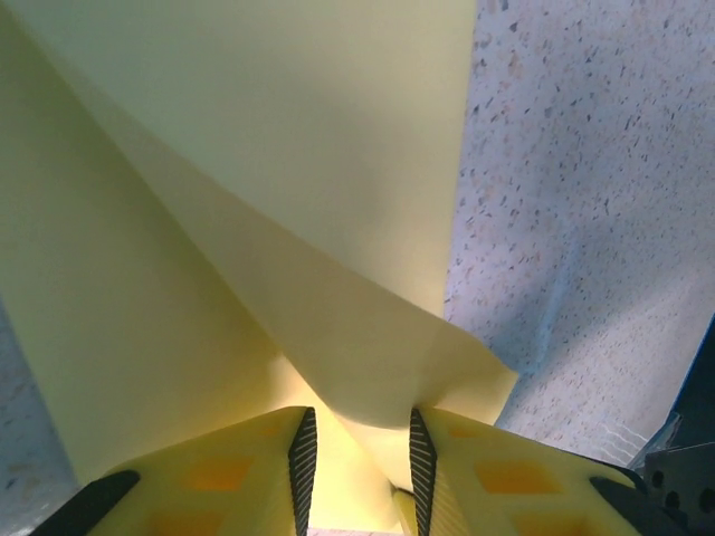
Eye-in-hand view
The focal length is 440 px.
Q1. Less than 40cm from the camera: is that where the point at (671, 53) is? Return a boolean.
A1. True

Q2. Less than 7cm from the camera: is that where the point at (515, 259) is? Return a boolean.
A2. False

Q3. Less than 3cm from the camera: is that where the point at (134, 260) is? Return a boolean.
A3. False

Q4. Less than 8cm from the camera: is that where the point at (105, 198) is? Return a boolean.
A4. True

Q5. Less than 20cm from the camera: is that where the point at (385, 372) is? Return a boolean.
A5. True

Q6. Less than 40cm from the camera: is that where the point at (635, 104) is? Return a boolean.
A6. True

